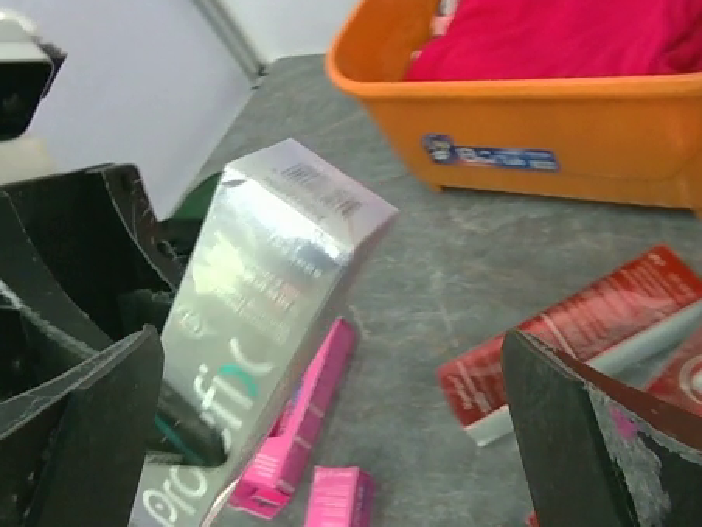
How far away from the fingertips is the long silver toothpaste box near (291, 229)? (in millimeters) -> 35
